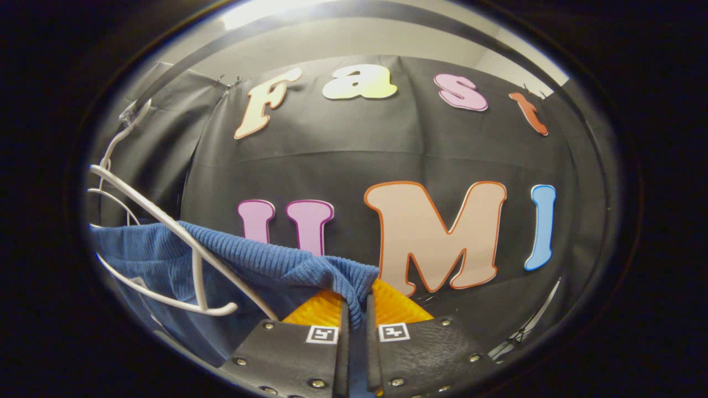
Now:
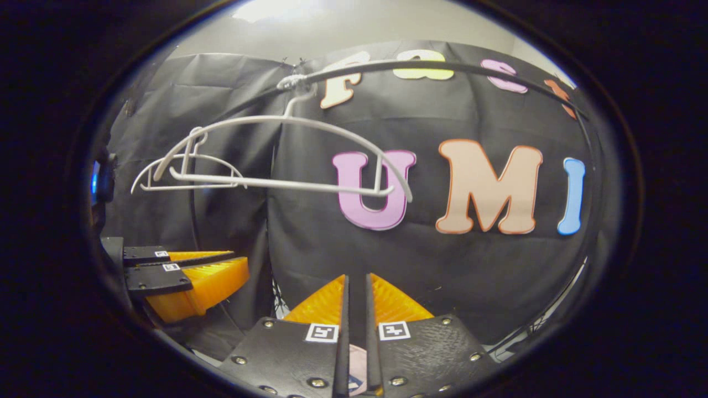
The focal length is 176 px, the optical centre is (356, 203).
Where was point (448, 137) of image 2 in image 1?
[379, 178]
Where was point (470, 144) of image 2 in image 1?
[409, 187]
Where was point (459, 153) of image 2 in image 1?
[393, 202]
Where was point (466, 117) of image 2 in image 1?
[406, 146]
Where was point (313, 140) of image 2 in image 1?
[223, 180]
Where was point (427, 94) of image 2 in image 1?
[357, 120]
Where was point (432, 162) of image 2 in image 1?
[357, 213]
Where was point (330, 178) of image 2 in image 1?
[237, 233]
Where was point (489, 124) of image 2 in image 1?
[437, 154]
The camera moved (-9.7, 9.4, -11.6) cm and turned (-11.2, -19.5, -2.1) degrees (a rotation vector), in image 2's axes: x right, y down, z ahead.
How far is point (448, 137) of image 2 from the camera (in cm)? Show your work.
Same point in image 1: (379, 178)
Lens distortion: too large to triangulate
Depth by eye ≈ 43.9 cm
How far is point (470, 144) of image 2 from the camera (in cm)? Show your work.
Same point in image 1: (409, 187)
Lens distortion: too large to triangulate
Depth by eye ≈ 38.8 cm
